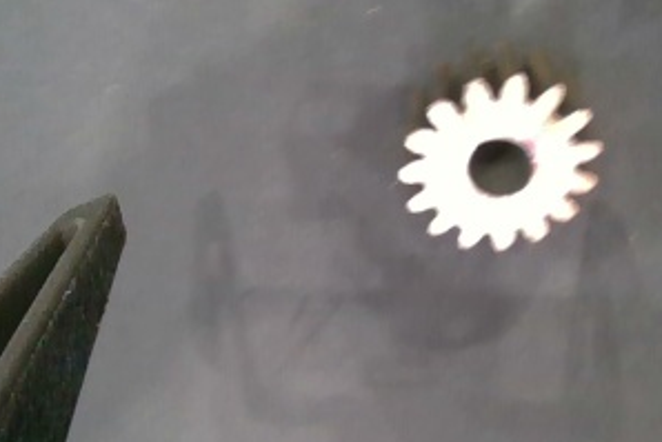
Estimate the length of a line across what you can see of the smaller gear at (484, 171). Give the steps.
Real size ≈ 4.3 cm
Edges: (413, 212), (589, 113)
Size in the image = sqrt((589 - 413)^2 + (212 - 113)^2) = 202 px
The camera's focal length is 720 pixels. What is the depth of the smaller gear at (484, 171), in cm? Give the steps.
Distance = focal length * real size / size in the image = 720 * 4.3 / 202 = 15.3 cm
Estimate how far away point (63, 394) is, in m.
0.10
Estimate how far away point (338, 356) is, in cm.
22.2
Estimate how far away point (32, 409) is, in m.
0.09
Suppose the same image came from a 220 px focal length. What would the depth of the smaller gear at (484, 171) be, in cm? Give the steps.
Distance = focal length * real size / size in the image = 220 * 4.3 / 202 = 4.7 cm
